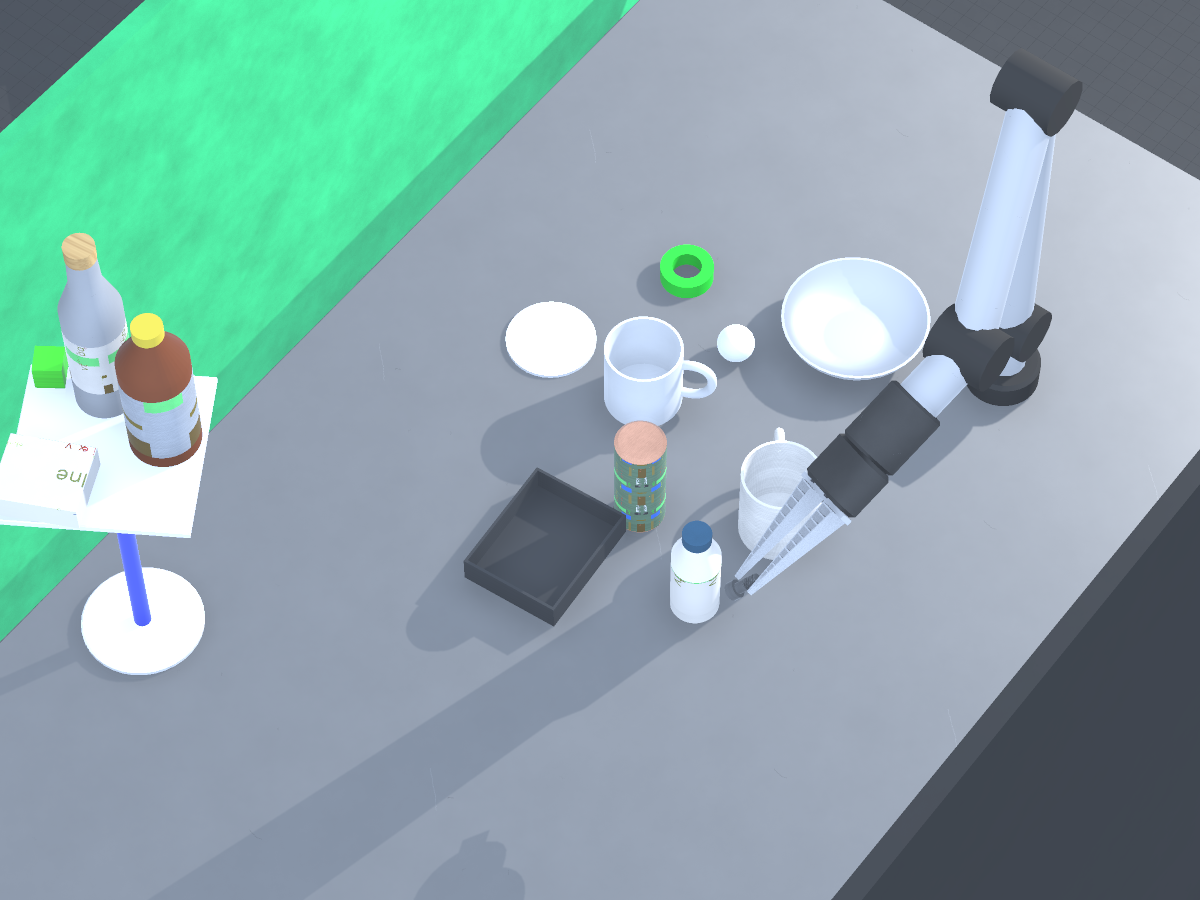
Input: Between the tray at (545, 546) and the bowl at (855, 318), how far is it, in centimetres? Answer in JSON.
Output: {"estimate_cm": 43}
Input: How far back from the lens is the spot at pixel (165, 398), in centimetres? Answer in JSON.
Output: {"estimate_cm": 345}
Input: how far between the spot at pixel (165, 398) and the bolt at (739, 587)
Measure in centimetres. Answer in JSON.
Output: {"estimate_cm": 59}
Input: camera to the tray at (545, 546) distance pls
Measure in centimetres. Answer in JSON.
Output: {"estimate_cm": 386}
Input: Can you tell how far the bolt at (739, 587) is from the camera, in centimetres? Answer in JSON.
Output: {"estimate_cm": 362}
